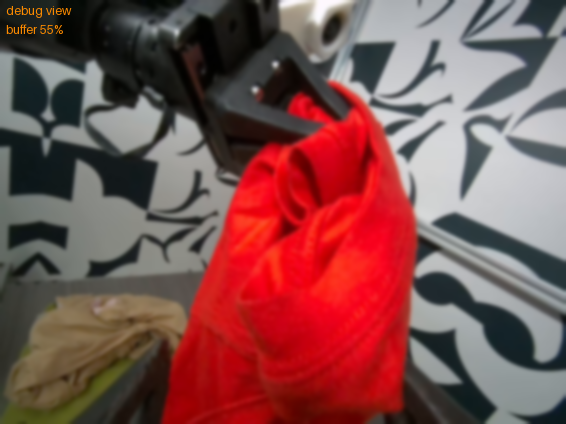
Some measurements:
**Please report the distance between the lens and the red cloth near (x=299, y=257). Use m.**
0.084

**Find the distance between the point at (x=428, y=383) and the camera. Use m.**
0.074

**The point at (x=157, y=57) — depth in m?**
0.146

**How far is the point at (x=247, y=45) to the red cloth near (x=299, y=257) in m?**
0.120

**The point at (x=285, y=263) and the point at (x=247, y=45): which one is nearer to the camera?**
point at (x=285, y=263)

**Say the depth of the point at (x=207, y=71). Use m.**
0.129

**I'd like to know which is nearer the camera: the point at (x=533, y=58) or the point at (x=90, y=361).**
point at (x=90, y=361)

